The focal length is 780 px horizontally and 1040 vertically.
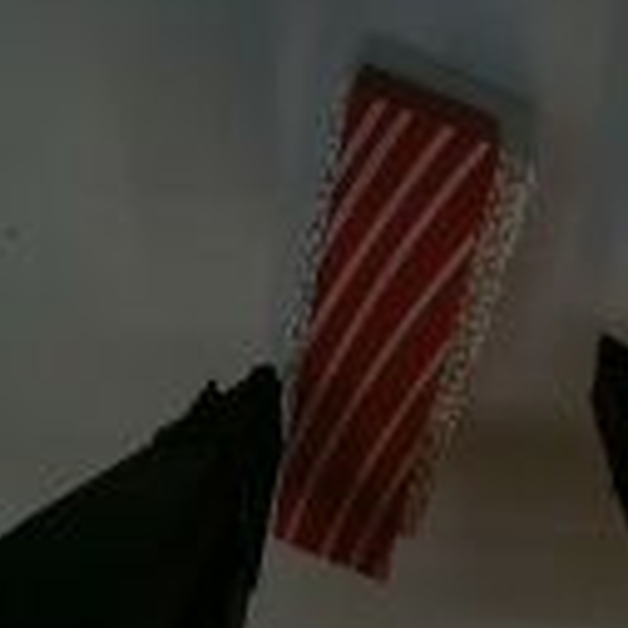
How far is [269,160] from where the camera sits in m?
0.163

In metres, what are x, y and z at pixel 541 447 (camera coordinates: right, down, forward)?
(0.052, 0.023, 0.174)

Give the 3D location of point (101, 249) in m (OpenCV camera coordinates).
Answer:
(-0.048, -0.011, 0.184)

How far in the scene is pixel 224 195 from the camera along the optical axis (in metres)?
0.169

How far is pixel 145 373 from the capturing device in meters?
0.194

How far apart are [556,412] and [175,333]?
0.089 meters

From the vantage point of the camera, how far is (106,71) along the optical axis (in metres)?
0.167

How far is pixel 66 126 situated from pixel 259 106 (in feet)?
0.145

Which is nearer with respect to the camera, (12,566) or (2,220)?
(12,566)

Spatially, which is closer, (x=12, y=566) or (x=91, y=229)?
(x=12, y=566)

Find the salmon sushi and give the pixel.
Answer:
[407,323]

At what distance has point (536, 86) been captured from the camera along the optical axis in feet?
0.476

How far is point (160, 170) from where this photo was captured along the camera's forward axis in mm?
173

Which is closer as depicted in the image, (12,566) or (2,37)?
(12,566)

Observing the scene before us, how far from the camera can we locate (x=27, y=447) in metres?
0.210

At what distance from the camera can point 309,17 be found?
152 mm

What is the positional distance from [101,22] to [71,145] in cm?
2.3

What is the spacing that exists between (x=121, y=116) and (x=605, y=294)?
10.6cm
